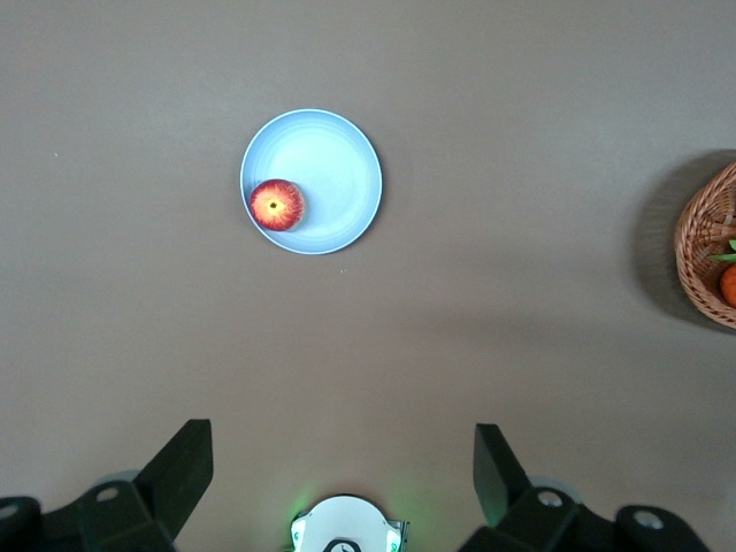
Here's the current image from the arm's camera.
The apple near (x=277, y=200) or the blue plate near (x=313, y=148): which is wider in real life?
the blue plate
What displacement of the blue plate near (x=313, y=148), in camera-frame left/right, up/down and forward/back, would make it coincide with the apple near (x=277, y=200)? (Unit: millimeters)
42 millimeters to the left / 80 millimeters down / 38 millimeters back
